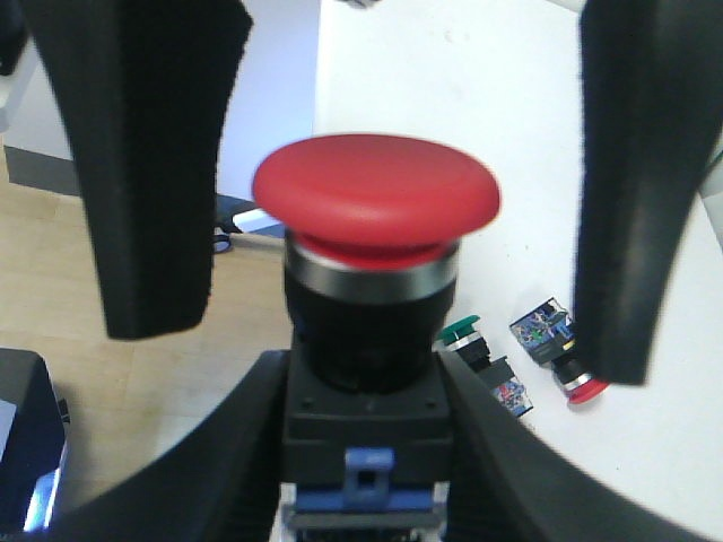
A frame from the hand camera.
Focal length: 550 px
**Question:** Estimate how far from the lens the surface at 197,115 is. Give it in m.
**Answer:** 0.087 meters.

**Question:** please estimate depth for the surface at 399,438
Give it in m.
**Answer:** 0.089 meters.

**Question:** Say how far the surface at 572,132 is from the surface at 197,115. Give it in m.
**Answer:** 0.595 meters.

**Question:** How far away from the viewer does the surface at 537,398 sit, in m?
**Answer:** 0.436 meters.

**Question:** How far off is the surface at 154,475 from whoever took this picture, in m?
**Answer:** 0.069 meters.

**Question:** Please tell me whether the surface at 572,132 or the surface at 95,119 is farther from the camera.
**Answer:** The surface at 572,132.

